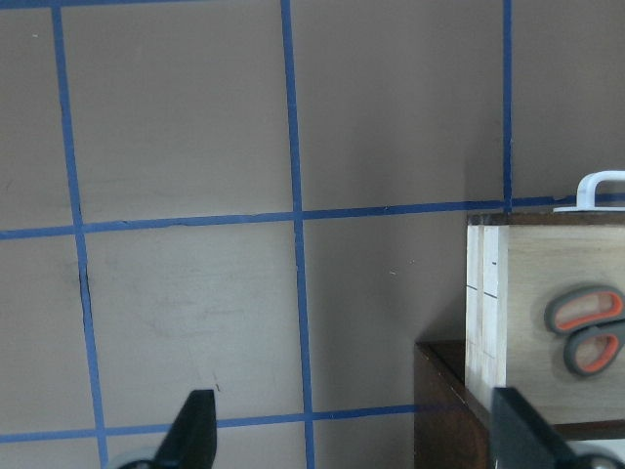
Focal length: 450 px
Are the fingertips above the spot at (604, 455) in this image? Yes.
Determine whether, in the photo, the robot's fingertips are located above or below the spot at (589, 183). Below.
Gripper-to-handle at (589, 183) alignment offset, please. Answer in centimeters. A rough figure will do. Right by 21 centimetres; up by 8 centimetres.
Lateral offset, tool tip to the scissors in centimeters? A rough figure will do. Right by 23 centimetres.
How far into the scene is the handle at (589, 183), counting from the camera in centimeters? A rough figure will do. 37 centimetres.
